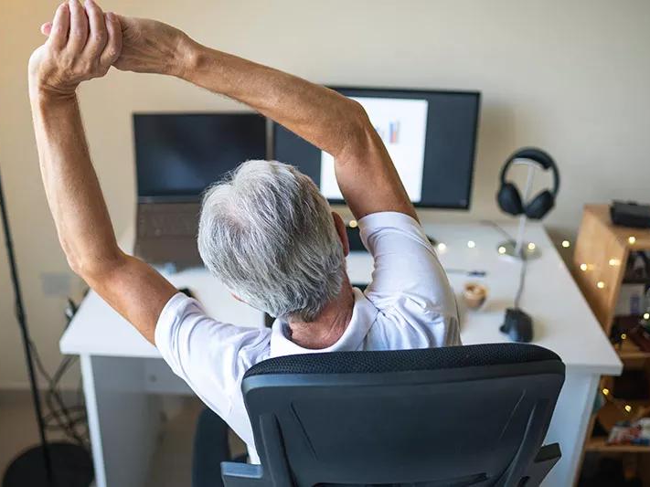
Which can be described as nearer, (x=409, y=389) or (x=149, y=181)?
(x=409, y=389)

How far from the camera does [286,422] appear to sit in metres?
0.75

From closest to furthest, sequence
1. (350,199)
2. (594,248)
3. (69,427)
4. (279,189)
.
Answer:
(279,189)
(350,199)
(594,248)
(69,427)

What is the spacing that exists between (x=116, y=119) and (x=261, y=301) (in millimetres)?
1329

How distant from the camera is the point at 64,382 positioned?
2465mm

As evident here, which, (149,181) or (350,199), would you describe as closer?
(350,199)

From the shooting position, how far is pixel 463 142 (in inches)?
76.6

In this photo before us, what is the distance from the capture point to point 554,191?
1857mm

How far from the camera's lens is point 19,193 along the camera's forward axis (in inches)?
84.0

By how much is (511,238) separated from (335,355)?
4.76ft

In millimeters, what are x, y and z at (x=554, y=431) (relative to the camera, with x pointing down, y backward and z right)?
(475, -1750, 579)

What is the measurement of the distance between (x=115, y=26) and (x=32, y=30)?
1.25m

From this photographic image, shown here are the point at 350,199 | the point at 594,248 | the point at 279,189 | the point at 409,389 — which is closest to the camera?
the point at 409,389

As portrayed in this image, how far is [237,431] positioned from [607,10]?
5.03 ft

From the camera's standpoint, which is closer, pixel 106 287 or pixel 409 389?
pixel 409 389

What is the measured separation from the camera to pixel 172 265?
71.9 inches

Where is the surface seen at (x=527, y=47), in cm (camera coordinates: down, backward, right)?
(-55, -192, 56)

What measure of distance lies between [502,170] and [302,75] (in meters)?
0.62

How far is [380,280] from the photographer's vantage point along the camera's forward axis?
967 mm

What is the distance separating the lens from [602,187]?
209cm

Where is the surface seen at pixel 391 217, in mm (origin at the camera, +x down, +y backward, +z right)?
(-38, -1000, 96)

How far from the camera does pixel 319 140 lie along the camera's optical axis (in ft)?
3.29

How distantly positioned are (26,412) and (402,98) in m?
1.70
